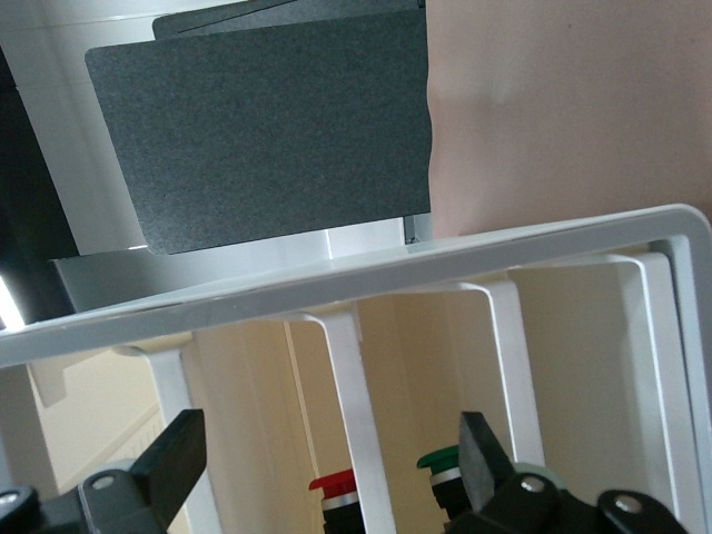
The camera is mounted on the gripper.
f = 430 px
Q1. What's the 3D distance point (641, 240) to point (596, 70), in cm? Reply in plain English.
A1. It comes to 11.5 cm.

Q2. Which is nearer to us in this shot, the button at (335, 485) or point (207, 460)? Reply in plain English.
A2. Point (207, 460) is nearer the lens.

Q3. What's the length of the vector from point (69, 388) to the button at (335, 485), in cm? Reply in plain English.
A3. About 14.6 cm apart.

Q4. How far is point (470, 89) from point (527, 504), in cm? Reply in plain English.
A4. Around 38.6 cm.

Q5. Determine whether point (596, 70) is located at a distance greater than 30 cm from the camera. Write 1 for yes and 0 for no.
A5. 0

